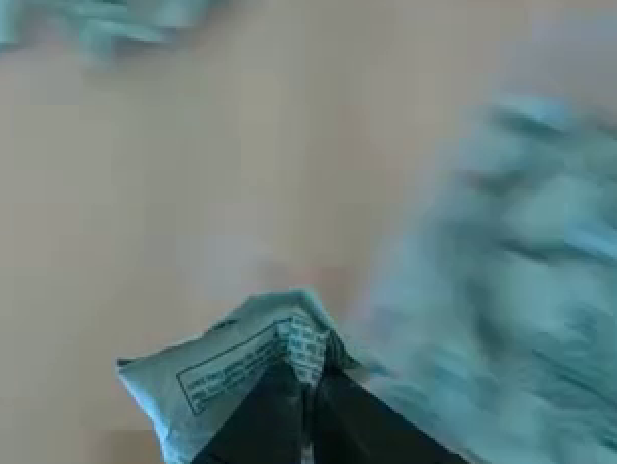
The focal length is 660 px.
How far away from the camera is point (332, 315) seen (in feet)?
0.607

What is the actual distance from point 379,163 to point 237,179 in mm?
41

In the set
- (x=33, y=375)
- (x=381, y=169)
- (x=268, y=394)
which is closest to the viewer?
(x=268, y=394)

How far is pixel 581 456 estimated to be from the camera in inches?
5.72

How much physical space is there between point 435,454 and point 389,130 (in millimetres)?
134

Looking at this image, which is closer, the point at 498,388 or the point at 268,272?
the point at 498,388

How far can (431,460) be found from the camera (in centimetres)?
7.2

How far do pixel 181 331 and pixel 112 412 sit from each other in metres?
0.029

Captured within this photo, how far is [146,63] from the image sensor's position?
195 mm

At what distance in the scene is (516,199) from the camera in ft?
0.510

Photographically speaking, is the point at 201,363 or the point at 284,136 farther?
the point at 284,136

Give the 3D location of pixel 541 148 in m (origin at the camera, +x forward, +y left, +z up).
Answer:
(0.156, -0.052, 0.019)

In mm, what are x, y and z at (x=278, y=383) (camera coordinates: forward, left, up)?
(97, 5, -23)

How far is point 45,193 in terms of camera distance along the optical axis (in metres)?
0.185

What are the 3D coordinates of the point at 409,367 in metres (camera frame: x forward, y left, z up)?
(0.153, -0.023, -0.032)

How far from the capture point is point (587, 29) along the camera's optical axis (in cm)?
20.8

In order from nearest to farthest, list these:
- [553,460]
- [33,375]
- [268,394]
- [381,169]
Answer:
[268,394] → [553,460] → [33,375] → [381,169]

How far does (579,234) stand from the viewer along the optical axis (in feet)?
0.497

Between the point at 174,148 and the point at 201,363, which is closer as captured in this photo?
the point at 201,363

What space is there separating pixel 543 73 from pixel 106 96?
5.08 inches

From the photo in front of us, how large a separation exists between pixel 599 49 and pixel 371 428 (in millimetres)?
167

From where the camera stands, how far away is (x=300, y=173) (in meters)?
0.192

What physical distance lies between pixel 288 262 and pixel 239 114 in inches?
1.80
